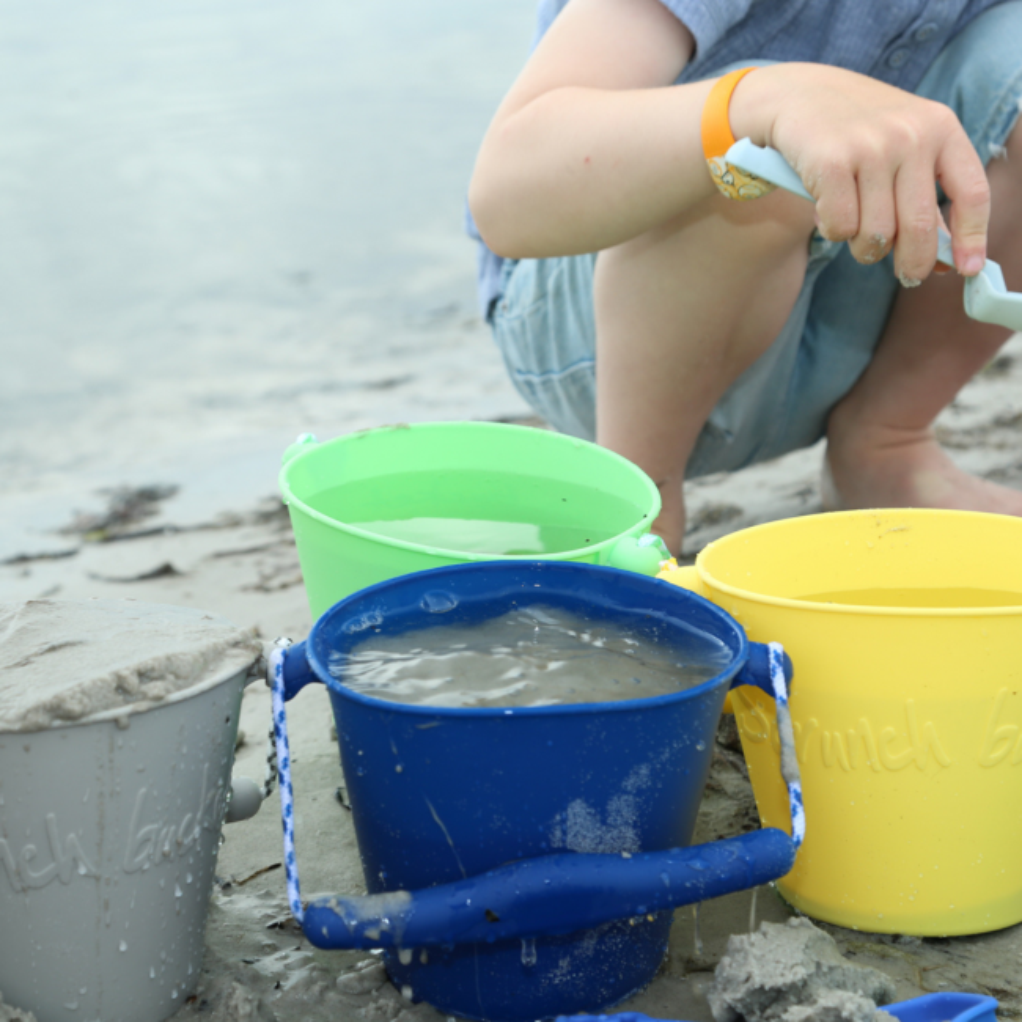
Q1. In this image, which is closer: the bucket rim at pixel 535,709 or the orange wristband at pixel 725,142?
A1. bucket rim

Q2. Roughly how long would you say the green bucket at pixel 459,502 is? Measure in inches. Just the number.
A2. 6.7

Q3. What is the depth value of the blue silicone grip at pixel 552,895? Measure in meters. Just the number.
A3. 0.533

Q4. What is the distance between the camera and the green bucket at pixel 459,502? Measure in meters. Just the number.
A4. 0.783

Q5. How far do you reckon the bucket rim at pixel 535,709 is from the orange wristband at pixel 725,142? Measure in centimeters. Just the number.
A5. 26.7

